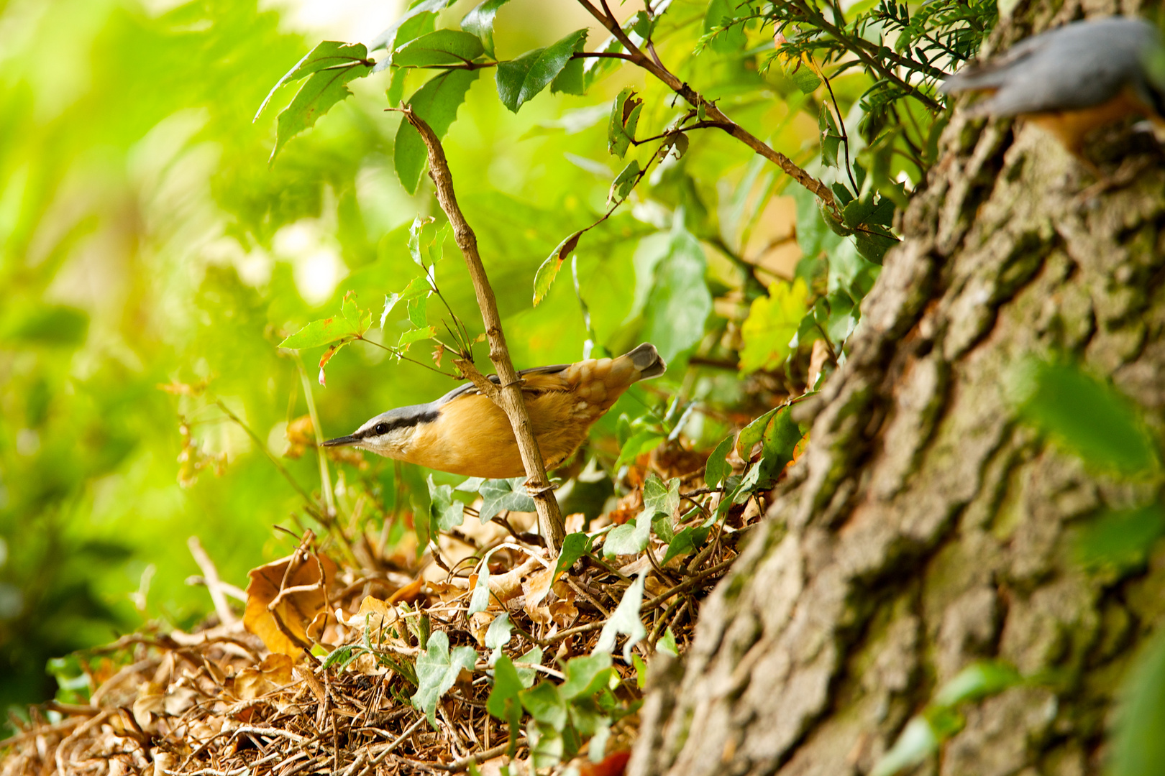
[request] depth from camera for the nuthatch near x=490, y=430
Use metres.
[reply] 0.428 meters
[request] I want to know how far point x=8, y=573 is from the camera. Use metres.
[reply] 0.596 meters
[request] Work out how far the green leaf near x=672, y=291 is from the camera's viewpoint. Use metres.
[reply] 0.470 meters
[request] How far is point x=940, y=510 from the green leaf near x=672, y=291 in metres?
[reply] 0.253 meters
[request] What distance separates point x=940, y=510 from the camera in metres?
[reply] 0.228 meters
